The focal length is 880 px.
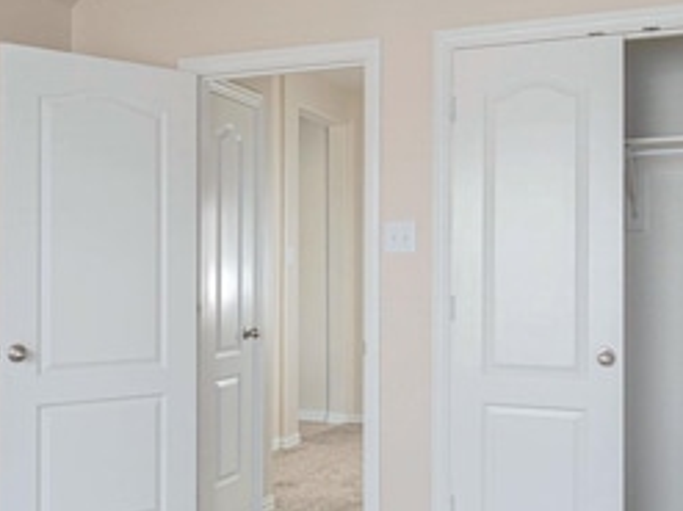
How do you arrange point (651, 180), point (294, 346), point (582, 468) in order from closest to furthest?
point (582, 468)
point (651, 180)
point (294, 346)

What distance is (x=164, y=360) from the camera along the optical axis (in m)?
3.35

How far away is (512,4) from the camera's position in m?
3.08

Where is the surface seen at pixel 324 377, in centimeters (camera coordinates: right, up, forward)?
(-14, -102, 721)

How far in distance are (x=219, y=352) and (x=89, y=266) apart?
906 millimetres

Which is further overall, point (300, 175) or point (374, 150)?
point (300, 175)

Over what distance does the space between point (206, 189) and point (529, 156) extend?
1411 millimetres

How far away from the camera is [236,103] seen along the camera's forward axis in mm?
4058

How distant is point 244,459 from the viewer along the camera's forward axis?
13.5 ft

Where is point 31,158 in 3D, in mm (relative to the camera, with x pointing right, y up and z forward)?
(-1083, 332, 3077)

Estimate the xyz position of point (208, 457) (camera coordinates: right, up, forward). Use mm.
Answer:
(-566, -862, 3674)

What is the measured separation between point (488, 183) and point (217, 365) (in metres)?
1.49

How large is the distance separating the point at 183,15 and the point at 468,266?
153cm

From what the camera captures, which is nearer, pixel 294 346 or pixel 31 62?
pixel 31 62

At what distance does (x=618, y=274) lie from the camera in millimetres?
2908

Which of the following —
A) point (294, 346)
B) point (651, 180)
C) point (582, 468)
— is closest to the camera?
point (582, 468)

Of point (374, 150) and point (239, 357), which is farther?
point (239, 357)

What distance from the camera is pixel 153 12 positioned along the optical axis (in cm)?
360

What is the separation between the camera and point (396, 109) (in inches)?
126

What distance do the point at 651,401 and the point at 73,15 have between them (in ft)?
9.47

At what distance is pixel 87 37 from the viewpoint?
3.72 m

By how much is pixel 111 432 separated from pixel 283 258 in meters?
3.09

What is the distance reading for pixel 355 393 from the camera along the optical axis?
23.3 ft
